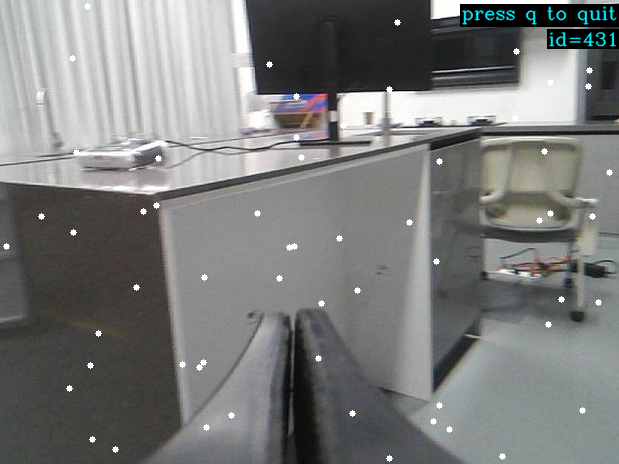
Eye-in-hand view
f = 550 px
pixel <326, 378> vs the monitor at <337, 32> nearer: pixel <326, 378>
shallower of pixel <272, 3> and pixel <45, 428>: pixel <45, 428>
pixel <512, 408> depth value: 1.68 m
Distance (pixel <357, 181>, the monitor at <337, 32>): 0.52 m
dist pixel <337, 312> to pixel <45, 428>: 1.08 m
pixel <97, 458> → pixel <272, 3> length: 1.33 m
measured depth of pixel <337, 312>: 2.02 m
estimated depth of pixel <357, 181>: 1.94 m
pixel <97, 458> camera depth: 1.10 m
